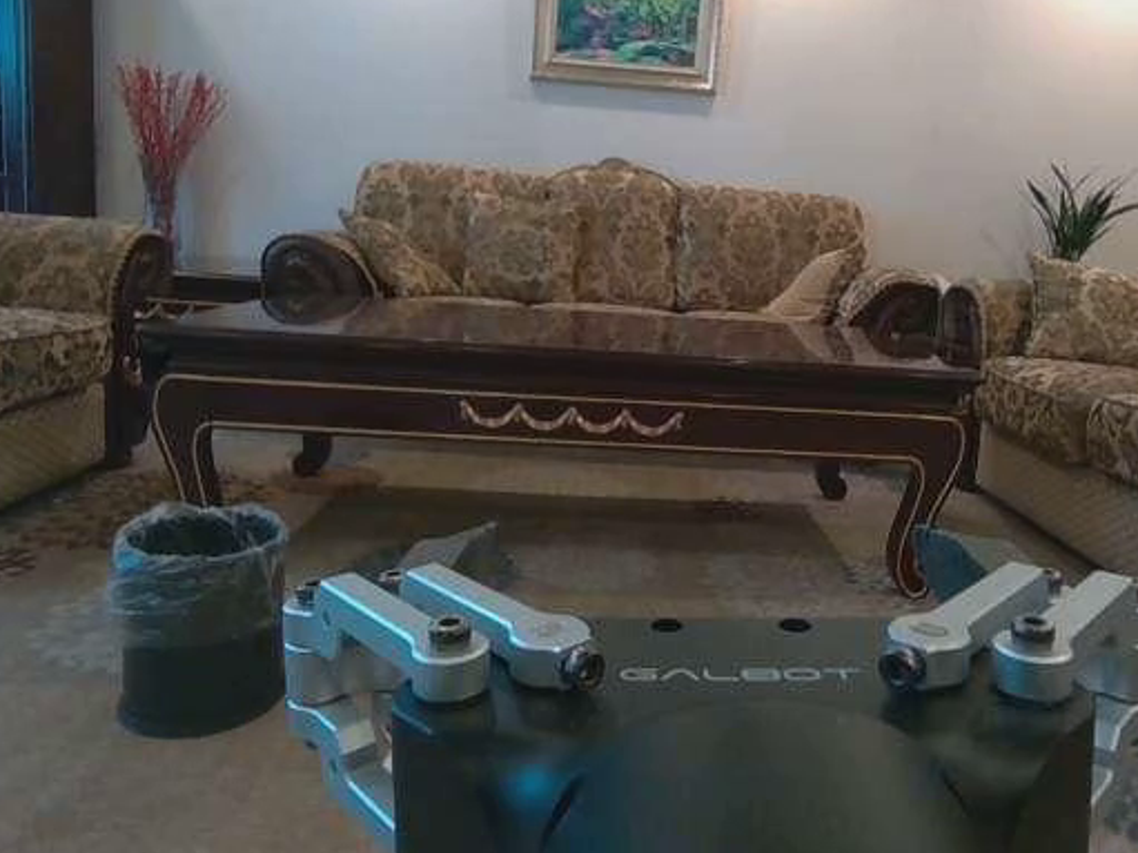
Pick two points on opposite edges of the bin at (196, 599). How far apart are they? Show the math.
Physical span ≈ 34.4 cm
Edges: (194, 736), (198, 507)
Span in the image = √((198 - 194)² + (736 - 507)²) = 229 px
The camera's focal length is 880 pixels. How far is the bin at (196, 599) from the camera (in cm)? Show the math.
Distance = focal length · physical span / span in the image = 880 · 34.4 / 229 = 132.2 cm
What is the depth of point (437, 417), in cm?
177.8
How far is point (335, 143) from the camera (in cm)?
368.6
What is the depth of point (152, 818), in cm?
106.6
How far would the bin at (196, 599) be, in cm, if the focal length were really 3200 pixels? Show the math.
Distance = focal length · physical span / span in the image = 3200 · 34.4 / 229 = 480.7 cm
